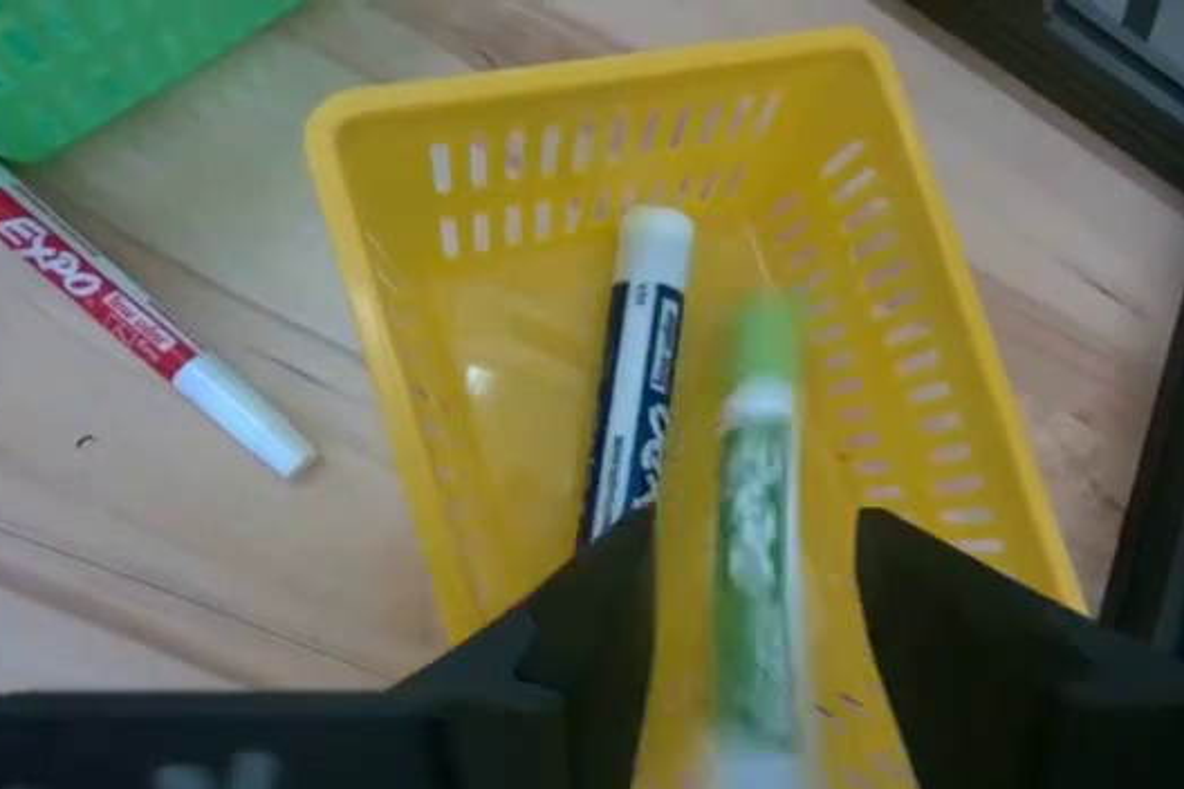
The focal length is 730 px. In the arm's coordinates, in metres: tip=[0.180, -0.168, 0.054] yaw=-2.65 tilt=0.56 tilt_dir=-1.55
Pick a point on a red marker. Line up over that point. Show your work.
Red marker: pixel (28, 227)
Going straight down, the gripper lands at: (647, 521)
Offset right in the image ≈ -0.129 m
Offset up in the image ≈ 0.058 m
Image right, in the arm's axes = (cos(yaw), sin(yaw)) = (cos(-2.65), sin(-2.65)) = (-0.882, -0.472)
Image up, in the arm's axes = (-sin(yaw), cos(yaw)) = (0.472, -0.882)
Move = offset right · image right + offset up · image up = -0.129 · (-0.882, -0.472) + 0.058 · (0.472, -0.882) = (0.141, 0.010) m
Goal = tip + move = (0.180, -0.168) + (0.141, 0.010) = (0.321, -0.158) m
Distance to move = √(0.141² + 0.010²) = 0.141 m
Lined up before moving (within 0.02 m)? 0.141 ≥ 0.02, so no
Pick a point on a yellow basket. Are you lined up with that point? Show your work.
Yellow basket: pixel (483, 169)
Going straight down, the gripper lands at: (647, 521)
Offset right in the image ≈ -0.041 m
Offset up in the image ≈ 0.069 m
Image right, in the arm's axes = (cos(yaw), sin(yaw)) = (cos(-2.65), sin(-2.65)) = (-0.882, -0.472)
Image up, in the arm's axes = (-sin(yaw), cos(yaw)) = (0.472, -0.882)
Move = offset right · image right + offset up · image up = -0.041 · (-0.882, -0.472) + 0.069 · (0.472, -0.882) = (0.069, -0.042) m
Goal = tip + move = (0.180, -0.168) + (0.069, -0.042) = (0.249, -0.210) m
Distance to move = √(0.069² + (-0.042)²) = 0.081 m
Lined up (within 0.02 m)? 0.081 ≥ 0.02, so no
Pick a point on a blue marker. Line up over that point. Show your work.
Blue marker: pixel (655, 231)
Going straight down, the gripper lands at: (647, 521)
Offset right in the image ≈ -0.003 m
Offset up in the image ≈ 0.066 m
Image right, in the arm's axes = (cos(yaw), sin(yaw)) = (cos(-2.65), sin(-2.65)) = (-0.882, -0.472)
Image up, in the arm's axes = (-sin(yaw), cos(yaw)) = (0.472, -0.882)
Move = offset right · image right + offset up · image up = -0.003 · (-0.882, -0.472) + 0.066 · (0.472, -0.882) = (0.034, -0.057) m
Goal = tip + move = (0.180, -0.168) + (0.034, -0.057) = (0.214, -0.225) m
Distance to move = √(0.034² + (-0.057)²) = 0.066 m
Lined up before moving (within 0.02 m)? 0.066 ≥ 0.02, so no
